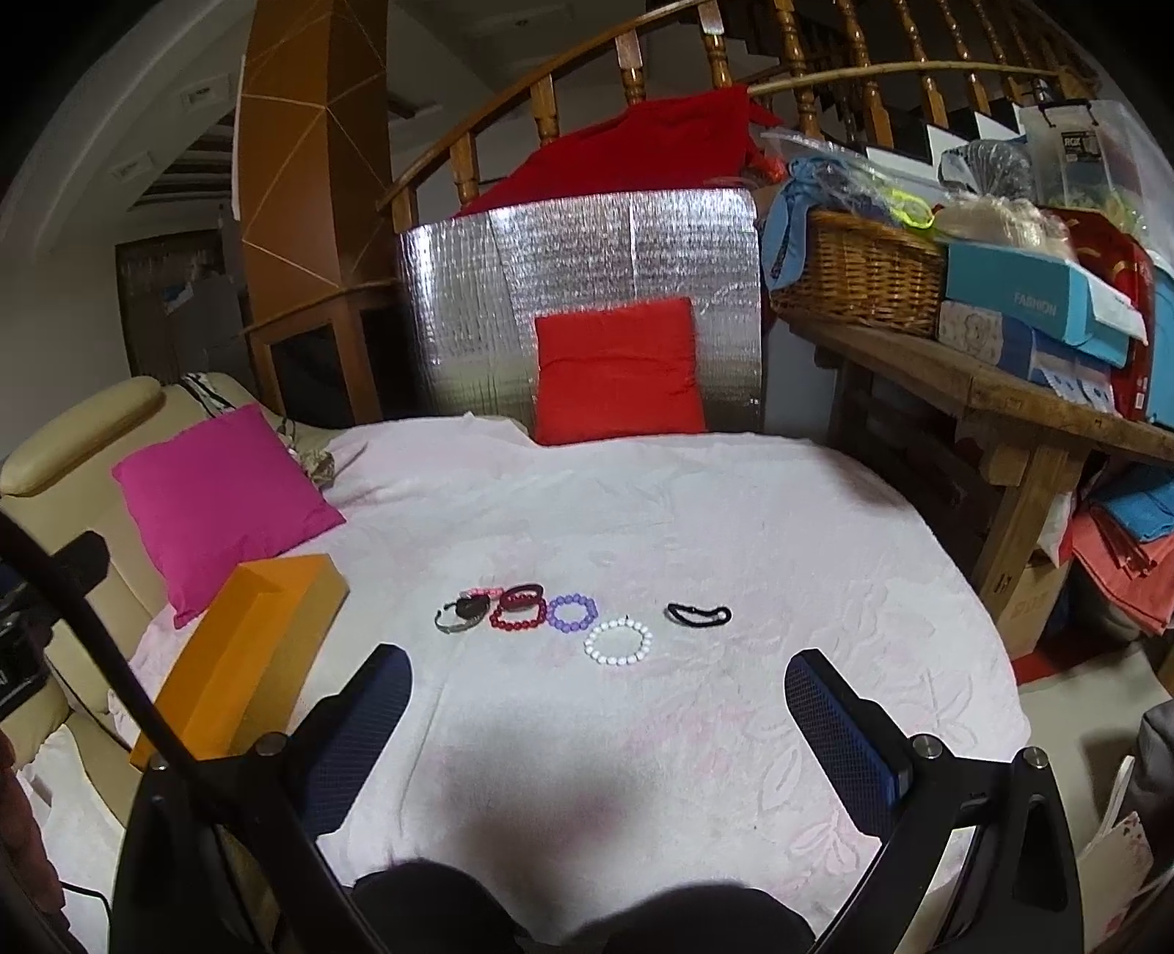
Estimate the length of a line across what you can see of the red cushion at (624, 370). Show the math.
Physical span ≈ 38.9 cm
Edges: (539, 377), (695, 365)
Apparent span = √((695 − 539)² + (377 − 365)²) = 156 px
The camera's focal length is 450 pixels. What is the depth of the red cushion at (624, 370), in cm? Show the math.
Distance from the camera = focal length × physical span / apparent span = 450 × 38.9 / 156 = 112.2 cm
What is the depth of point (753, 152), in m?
0.82
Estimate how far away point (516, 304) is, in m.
1.12
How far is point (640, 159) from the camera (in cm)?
88.3
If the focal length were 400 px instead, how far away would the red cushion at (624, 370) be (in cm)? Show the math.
Distance from the camera = focal length × physical span / apparent span = 400 × 38.9 / 156 = 99.7 cm
